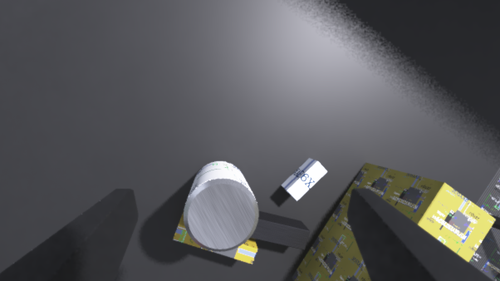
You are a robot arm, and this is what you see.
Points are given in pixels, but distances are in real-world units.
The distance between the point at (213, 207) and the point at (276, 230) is 12.6 centimeters.
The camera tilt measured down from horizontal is 82 degrees.
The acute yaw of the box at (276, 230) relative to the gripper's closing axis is 15 degrees.
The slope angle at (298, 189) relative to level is 0 degrees.
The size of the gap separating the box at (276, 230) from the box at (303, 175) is 3.1 centimeters.
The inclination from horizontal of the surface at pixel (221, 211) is 0 degrees.
